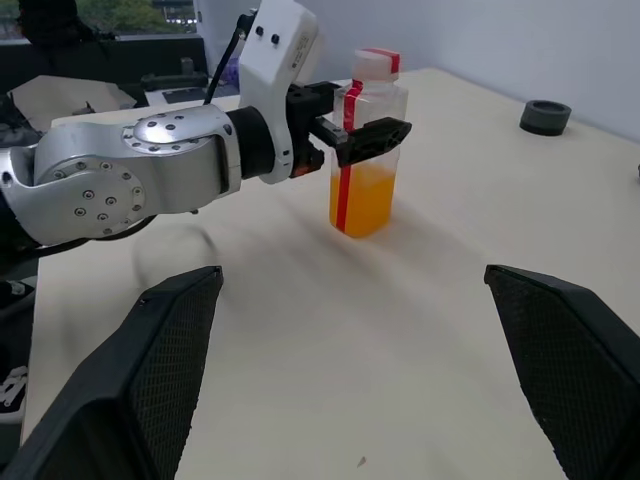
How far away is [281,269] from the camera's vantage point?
0.335 meters

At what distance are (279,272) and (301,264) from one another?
2.1 centimetres

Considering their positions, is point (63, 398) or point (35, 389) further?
point (35, 389)

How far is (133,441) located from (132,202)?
0.206 metres

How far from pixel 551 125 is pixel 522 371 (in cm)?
59.7

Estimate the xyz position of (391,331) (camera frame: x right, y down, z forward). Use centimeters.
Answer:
(5.6, 6.8, 28.4)

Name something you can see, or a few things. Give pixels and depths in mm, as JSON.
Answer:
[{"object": "orange drink", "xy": [362, 205], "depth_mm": 358}]

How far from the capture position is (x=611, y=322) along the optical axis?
6.8 centimetres

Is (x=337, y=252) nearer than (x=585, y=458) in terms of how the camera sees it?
No

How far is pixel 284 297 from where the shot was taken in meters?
0.310

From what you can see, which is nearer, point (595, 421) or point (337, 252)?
point (595, 421)

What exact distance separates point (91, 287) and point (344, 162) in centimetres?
22.5

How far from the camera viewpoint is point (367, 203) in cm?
36.0

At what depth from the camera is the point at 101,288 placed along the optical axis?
316 millimetres

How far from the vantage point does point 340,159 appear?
284 mm

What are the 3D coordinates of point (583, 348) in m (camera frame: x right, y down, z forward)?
(0.046, 0.019, 0.067)

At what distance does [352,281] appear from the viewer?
32.5 centimetres

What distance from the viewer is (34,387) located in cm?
24.9
